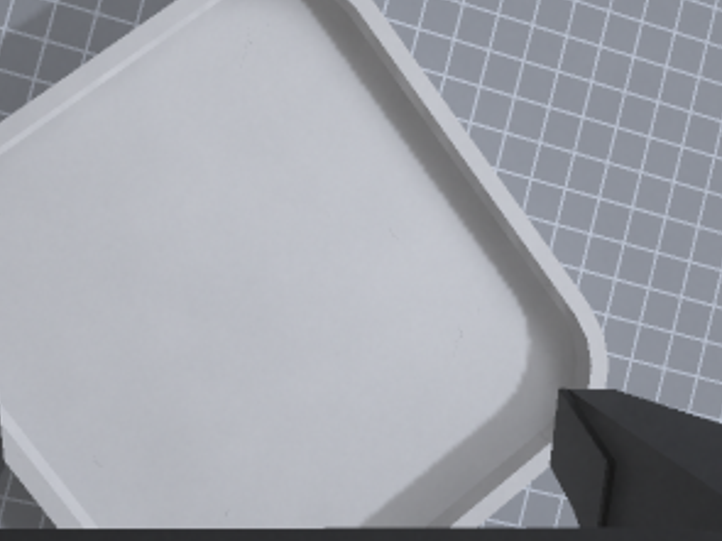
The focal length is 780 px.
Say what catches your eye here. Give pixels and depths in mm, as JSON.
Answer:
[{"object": "tray", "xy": [245, 277], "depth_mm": 176}]

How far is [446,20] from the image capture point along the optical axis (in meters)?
0.184

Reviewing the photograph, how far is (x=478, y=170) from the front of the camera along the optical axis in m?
0.178

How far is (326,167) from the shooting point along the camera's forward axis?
0.178m

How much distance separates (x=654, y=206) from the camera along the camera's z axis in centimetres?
19.9

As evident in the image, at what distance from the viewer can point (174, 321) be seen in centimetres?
17.3

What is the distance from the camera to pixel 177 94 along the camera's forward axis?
0.169 metres

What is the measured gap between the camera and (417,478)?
0.188 m
